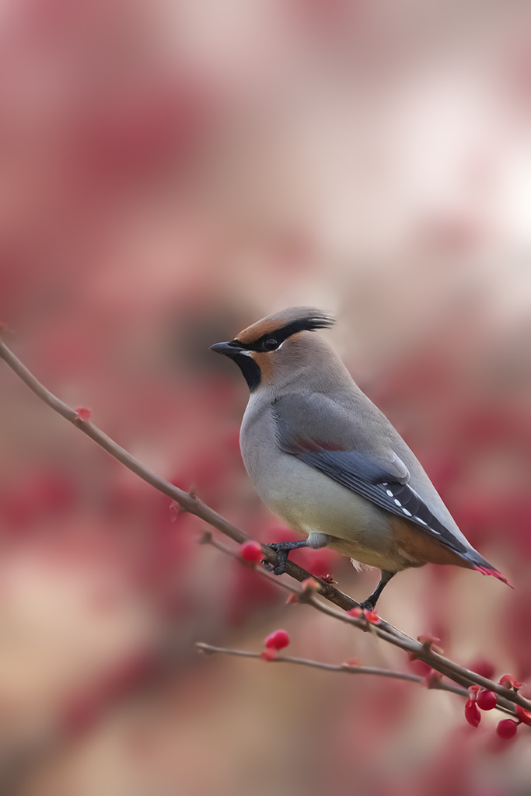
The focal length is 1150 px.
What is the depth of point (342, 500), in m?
0.501
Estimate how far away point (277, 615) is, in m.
0.562
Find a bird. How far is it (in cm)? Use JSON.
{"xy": [335, 457], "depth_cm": 51.7}
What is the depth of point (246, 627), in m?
0.555
